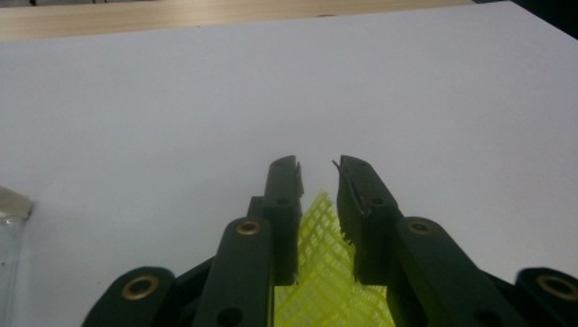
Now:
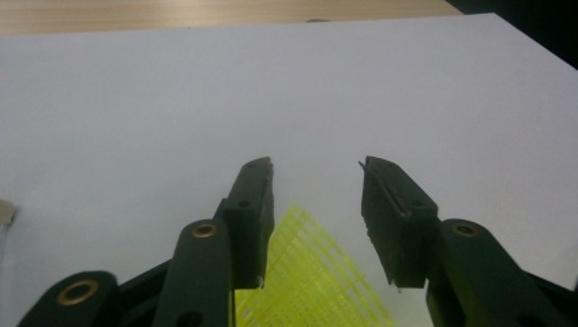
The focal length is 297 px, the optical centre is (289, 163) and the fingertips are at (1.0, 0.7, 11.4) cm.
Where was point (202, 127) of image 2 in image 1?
[212, 126]
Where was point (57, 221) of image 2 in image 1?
[72, 215]
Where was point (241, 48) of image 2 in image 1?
[250, 45]
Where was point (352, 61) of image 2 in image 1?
[358, 55]
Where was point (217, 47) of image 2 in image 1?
[226, 44]
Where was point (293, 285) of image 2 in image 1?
[313, 280]
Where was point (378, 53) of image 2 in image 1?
[385, 46]
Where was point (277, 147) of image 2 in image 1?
[286, 146]
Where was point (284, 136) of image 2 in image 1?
[292, 134]
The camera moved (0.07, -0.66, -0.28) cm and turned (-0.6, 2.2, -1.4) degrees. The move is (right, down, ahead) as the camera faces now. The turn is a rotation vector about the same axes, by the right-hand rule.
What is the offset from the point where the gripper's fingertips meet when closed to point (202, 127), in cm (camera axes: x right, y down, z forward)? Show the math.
In image 1: (212, 126)
Lens distortion: small
Without the rotation = (212, 126) rotated by (0.6, -2.2, 1.4) degrees = (201, 120)
Parallax in y = 120 − 127 = -7 px, too small to triangulate
Depth ≈ 19.1 cm
Right of the camera = (x − centre x) × depth / focal length = (202 − 289) × 19.1 / 297 = -5.6 cm
Down from the camera = (y − centre y) × depth / focal length = (127 − 163) × 19.1 / 297 = -2.3 cm
From the fingertips = (right, down, depth) − fingertips = (-5.6, -2.3, 19.1) − (1.0, 0.7, 11.4) = (-6.6, -3.0, 7.7) cm
Would closing now pinch that exact spot? no
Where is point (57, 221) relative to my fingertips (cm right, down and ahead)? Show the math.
In image 1: (72, 215)
Lens distortion: small
Without the rotation = (72, 215) rotated by (0.6, -2.2, 1.4) degrees = (53, 208)
Parallax in y = 208 − 221 = -13 px
Pixels from centre = 208 − 163 = 45 px
Depth = (focal length × move down − pixels from centre × move ahead) / parallax = (297 × (-0.66) − 45 × (-0.28)) / (-13) = (-196.02 − (-12.6)) / (-13) = -183.42 / (-13) = 14.1 cm
Right of the camera = (x − centre x) × depth / focal length = (57 − 289) × 14.1 / 297 = -11.0 cm
Down from the camera = (y − centre y) × depth / focal length = (221 − 163) × 14.1 / 297 = 2.8 cm
From the fingertips = (right, down, depth) − fingertips = (-11.0, 2.8, 14.1) − (1.0, 0.7, 11.4) = (-12.0, 2.1, 2.7) cm
Would closing now pinch that exact spot? no
